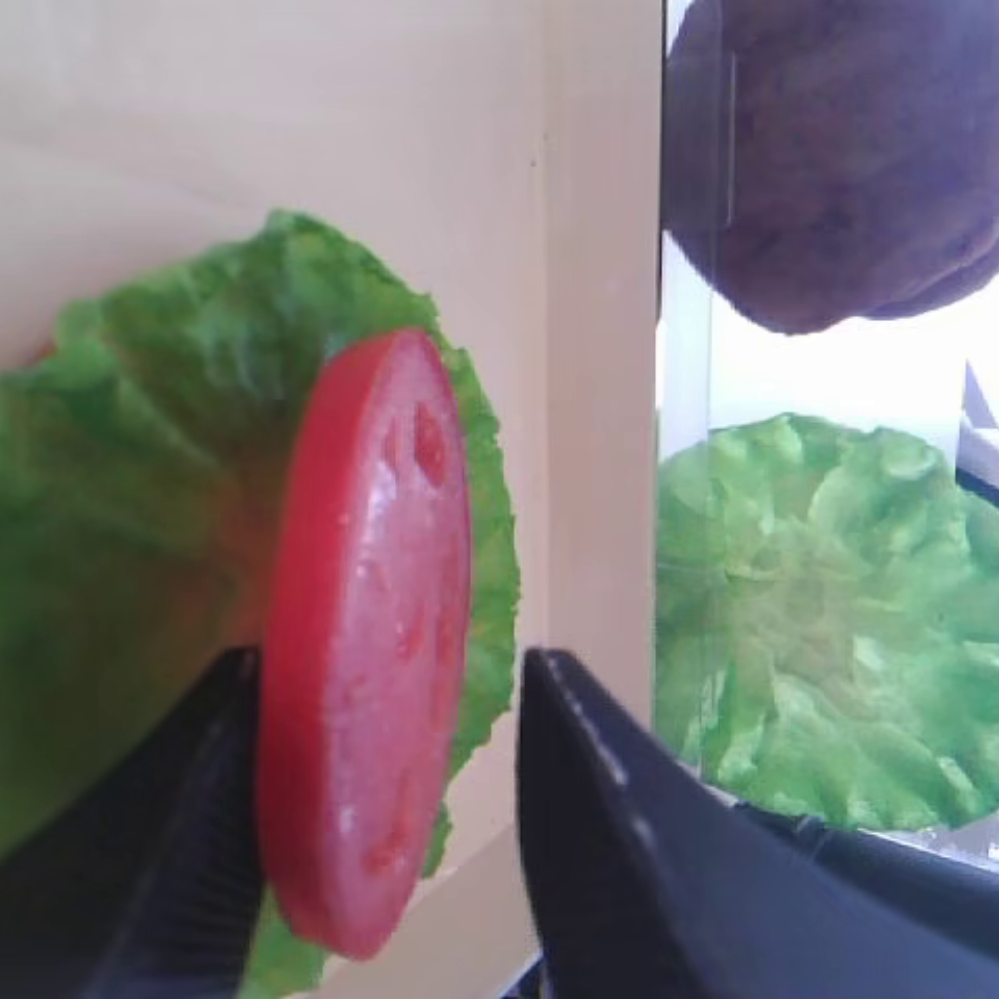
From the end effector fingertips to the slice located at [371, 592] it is 21 mm.
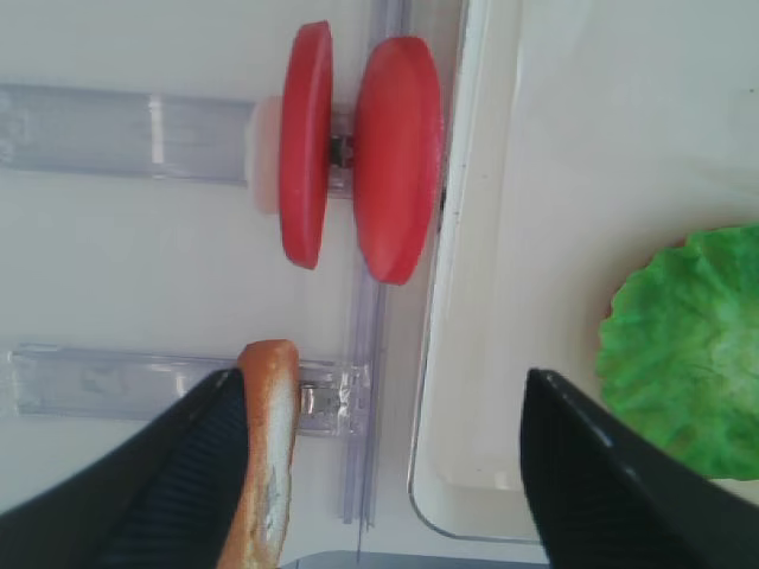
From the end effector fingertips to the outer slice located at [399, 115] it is 85 mm.
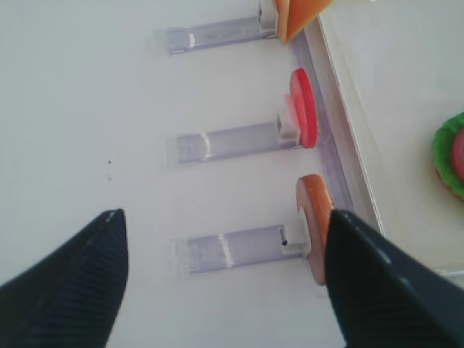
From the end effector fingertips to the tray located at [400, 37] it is 441 mm.
